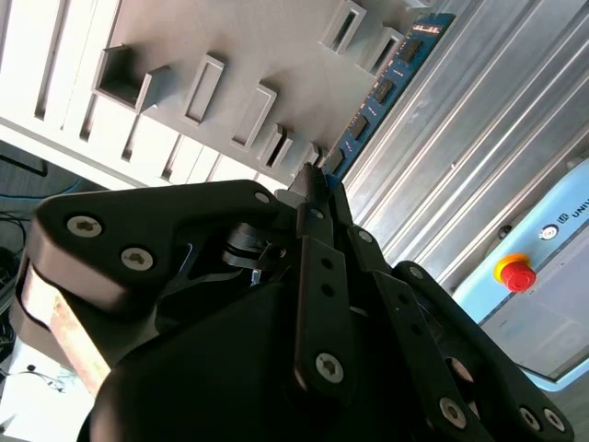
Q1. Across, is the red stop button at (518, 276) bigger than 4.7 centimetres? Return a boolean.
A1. false

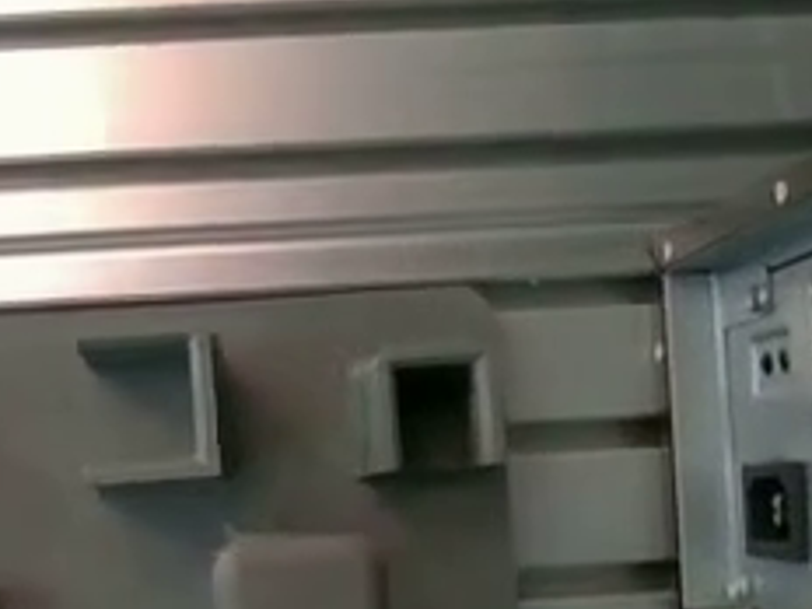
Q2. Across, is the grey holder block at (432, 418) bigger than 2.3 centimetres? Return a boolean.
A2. true

